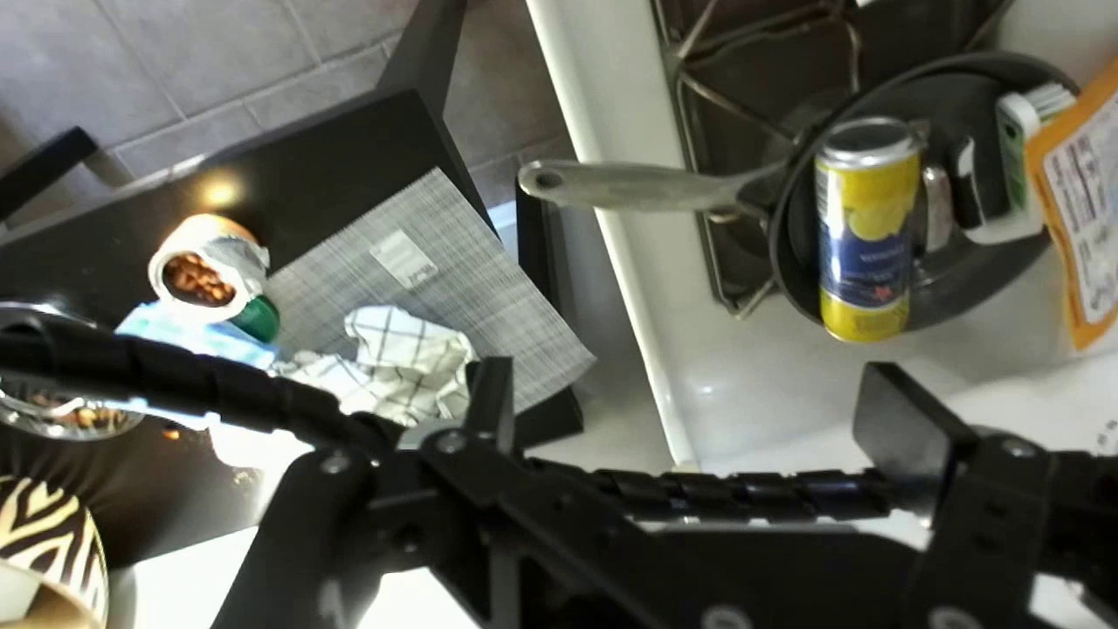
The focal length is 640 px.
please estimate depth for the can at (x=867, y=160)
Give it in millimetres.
360

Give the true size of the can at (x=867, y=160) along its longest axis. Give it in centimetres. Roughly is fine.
15

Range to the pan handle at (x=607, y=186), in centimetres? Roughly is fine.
35

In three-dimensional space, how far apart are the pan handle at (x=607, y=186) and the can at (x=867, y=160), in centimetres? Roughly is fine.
15

